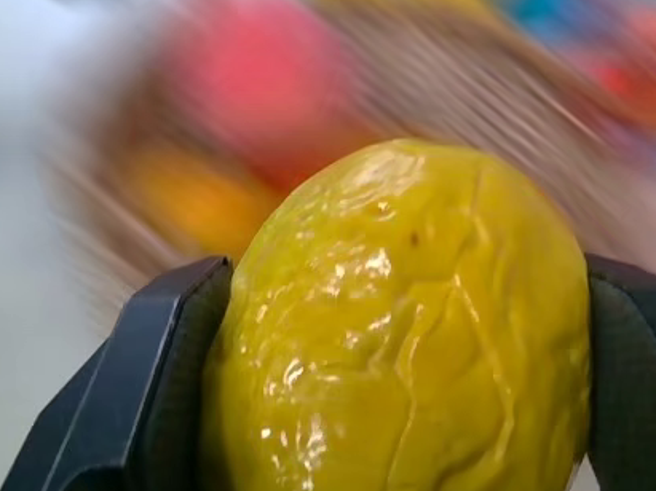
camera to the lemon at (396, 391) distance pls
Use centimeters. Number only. 6.6
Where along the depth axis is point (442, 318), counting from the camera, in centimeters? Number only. 7.0
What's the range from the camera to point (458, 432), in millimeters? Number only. 66
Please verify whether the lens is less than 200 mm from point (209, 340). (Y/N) Y.
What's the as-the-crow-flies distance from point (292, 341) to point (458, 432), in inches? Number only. 0.8
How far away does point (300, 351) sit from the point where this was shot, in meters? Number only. 0.070
